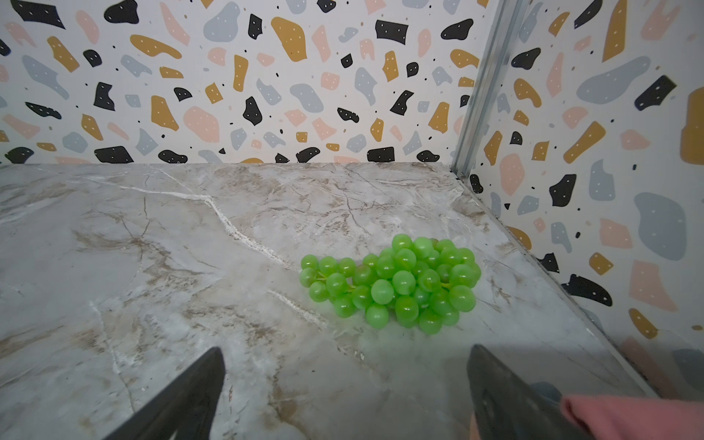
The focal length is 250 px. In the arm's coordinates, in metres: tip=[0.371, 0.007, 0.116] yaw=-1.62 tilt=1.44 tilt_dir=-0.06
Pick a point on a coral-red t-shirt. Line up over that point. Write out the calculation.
Coral-red t-shirt: at (628, 415)
Where the gripper would land: below the picture
Gap right in the picture: about 0.113 m
Gap up in the picture: about -0.011 m (as if seen from straight overhead; perspective puts the point's pixel above the landing spot)
Picture right, in the arm's axes = (cos(yaw), sin(yaw)) = (cos(-1.62), sin(-1.62)) = (-0.049, -0.999)
Picture up, in the arm's axes = (-sin(yaw), cos(yaw)) = (0.999, -0.049)
Move = gap right * picture right + gap up * picture up = 0.113 * (-0.049, -0.999) + (-0.011) * (0.999, -0.049) = (-0.017, -0.112) m
Goal = tip + move = (0.371, 0.007) + (-0.017, -0.112) = (0.354, -0.105) m
Length of the move = sqrt((-0.017)^2 + (-0.112)^2) = 0.113 m
Lined up before moving (within 0.02 m)? 0.113 >= 0.02, so no
